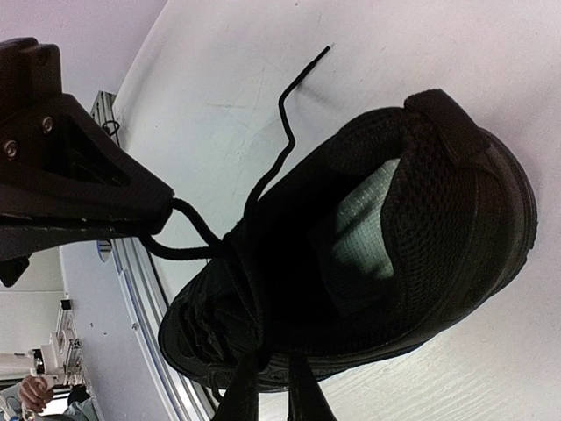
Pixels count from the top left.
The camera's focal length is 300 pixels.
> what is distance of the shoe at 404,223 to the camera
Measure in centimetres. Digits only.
6.0
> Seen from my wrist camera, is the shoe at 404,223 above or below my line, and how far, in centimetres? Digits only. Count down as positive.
-5.9
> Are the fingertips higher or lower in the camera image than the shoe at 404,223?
lower
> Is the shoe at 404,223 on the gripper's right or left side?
right
